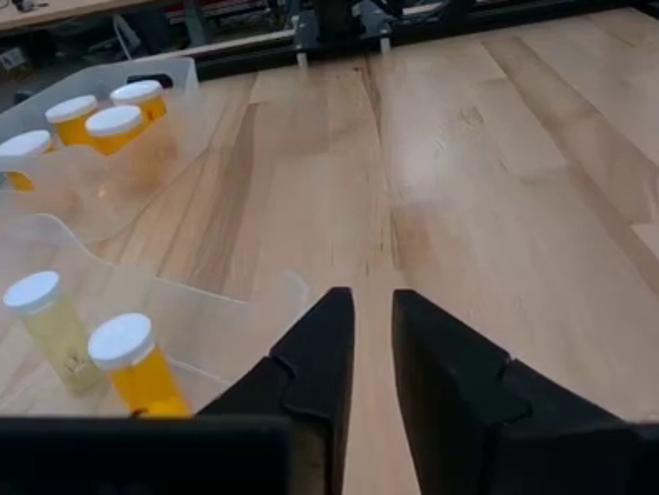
my fingertips and the white cap seen at (x=122, y=339), less than 0.1 m apart?
(A) Yes (B) No
B
